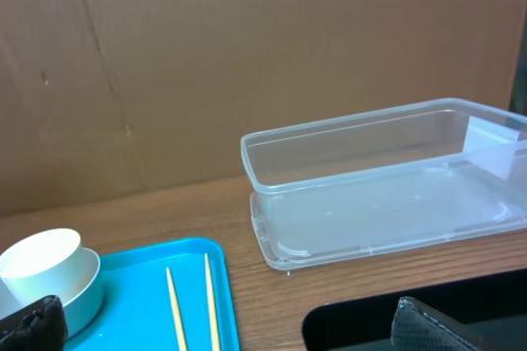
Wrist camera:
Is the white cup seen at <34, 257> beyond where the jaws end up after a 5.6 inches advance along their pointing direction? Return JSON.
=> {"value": true}
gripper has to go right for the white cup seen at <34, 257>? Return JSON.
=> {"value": false}
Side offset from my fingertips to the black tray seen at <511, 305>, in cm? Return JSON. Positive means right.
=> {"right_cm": 23}
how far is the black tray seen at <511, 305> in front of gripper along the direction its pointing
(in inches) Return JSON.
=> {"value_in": 6}
